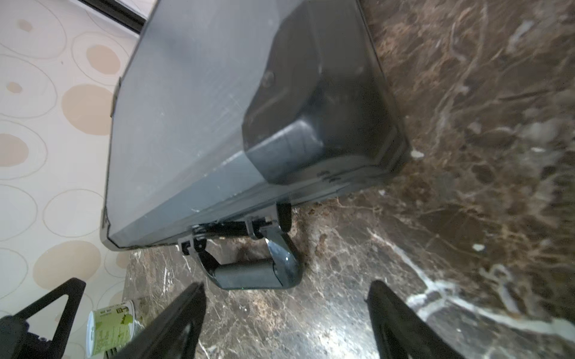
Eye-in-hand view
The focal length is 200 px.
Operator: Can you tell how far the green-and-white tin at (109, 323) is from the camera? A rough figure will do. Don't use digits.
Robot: Three hundred eighty-eight millimetres
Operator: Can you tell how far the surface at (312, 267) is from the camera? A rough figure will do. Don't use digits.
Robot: One hundred sixty-nine millimetres
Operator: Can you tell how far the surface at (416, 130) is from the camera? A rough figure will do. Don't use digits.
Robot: One hundred thirty-two millimetres
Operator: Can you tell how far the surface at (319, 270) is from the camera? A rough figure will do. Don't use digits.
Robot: One hundred sixty-four millimetres
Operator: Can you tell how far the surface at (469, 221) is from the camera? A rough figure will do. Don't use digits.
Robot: One hundred ten millimetres
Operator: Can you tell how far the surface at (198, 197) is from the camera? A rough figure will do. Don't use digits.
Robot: One hundred twelve millimetres
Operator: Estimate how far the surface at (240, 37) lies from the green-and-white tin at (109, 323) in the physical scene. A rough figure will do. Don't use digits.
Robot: Five hundred forty-three millimetres
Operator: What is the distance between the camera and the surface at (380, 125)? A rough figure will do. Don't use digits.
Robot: Seventy-three millimetres
